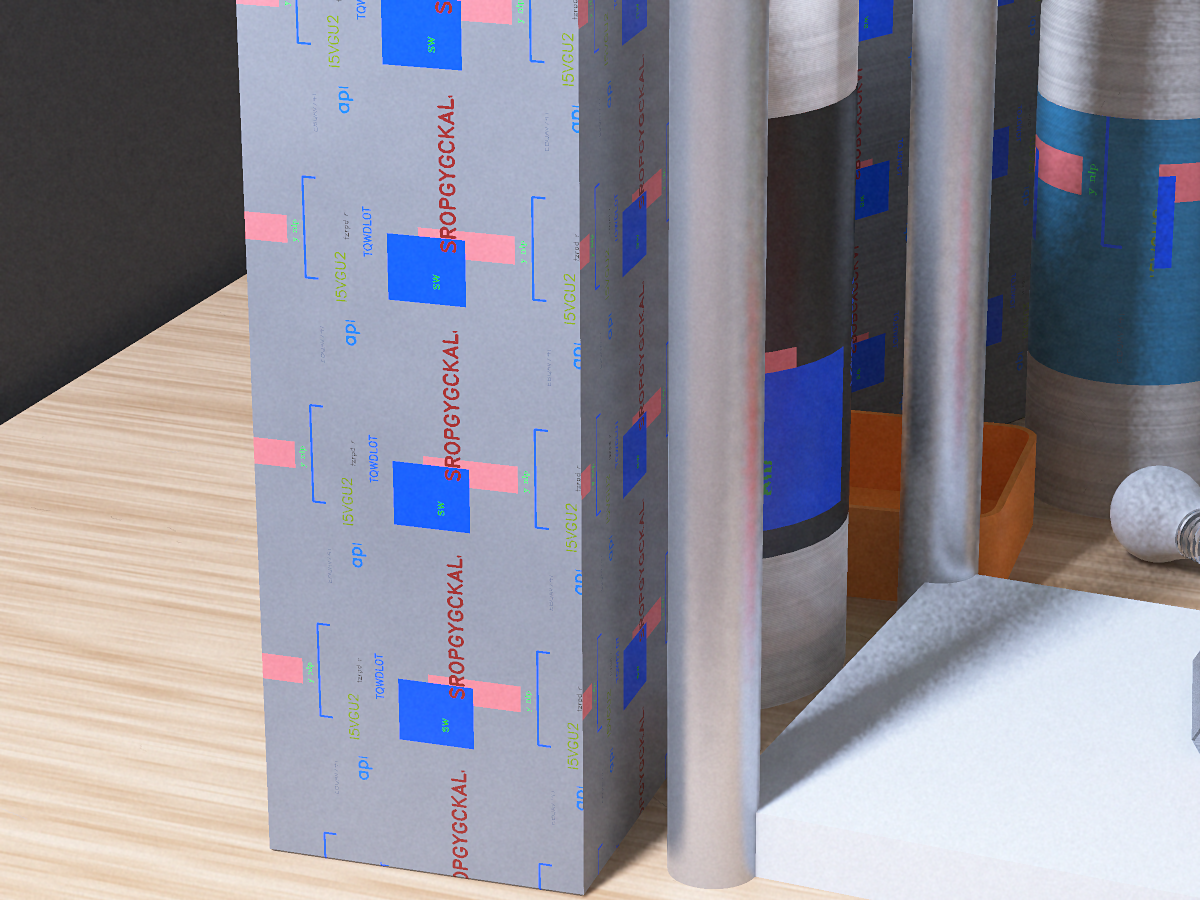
Operator: how far is the surface at (700, 183) from the surface at (670, 593) in real life
Robot: Best guess: 9.5 cm.
Operator: Could you estimate how far the surface at (13, 352) is from the camera?
Robot: I'd estimate 112.1 cm.
Operator: the depth at the surface at (871, 19)?
Robot: I'd say 100.7 cm.
